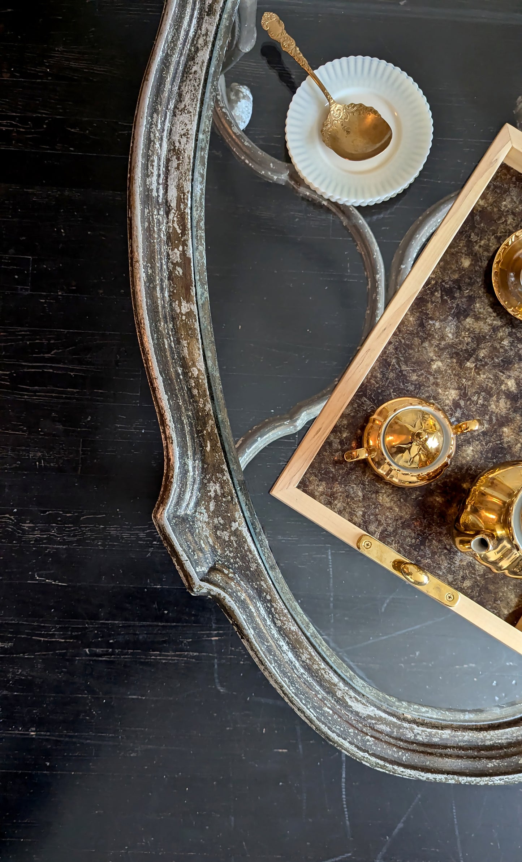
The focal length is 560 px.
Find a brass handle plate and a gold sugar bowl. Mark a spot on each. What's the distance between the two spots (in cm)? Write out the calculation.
Brass handle plate: pixel (408, 571), depth ≈ 49.5 cm
Gold sugar bowl: pixel (410, 440), depth ≈ 48.5 cm
Difference in the image plane ≈ 11.5 cm
Depth difference = 49.5 - 48.5 = 1.0 cm
Distance = √(difference in the image plane² + depth difference²) = √(11.5² + 1.0²) = 11.5 cm
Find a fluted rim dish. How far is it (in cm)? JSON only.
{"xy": [392, 109], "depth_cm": 57.7}
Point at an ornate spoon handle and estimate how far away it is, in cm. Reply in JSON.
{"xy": [290, 47], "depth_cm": 54.3}
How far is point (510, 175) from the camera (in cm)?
52.3
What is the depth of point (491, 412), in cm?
51.4
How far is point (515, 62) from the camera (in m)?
0.573
